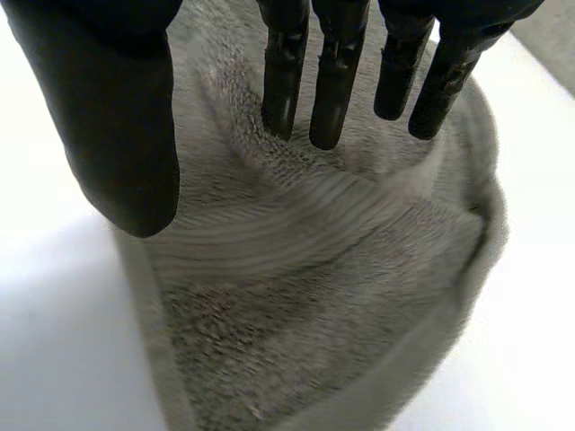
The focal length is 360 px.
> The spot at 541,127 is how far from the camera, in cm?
45.2cm
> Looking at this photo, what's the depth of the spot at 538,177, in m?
0.398m
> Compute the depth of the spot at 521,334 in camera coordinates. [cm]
27.4cm
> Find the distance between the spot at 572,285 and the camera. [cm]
32.2cm
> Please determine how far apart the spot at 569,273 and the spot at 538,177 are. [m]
0.121m
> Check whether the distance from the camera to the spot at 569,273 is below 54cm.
yes
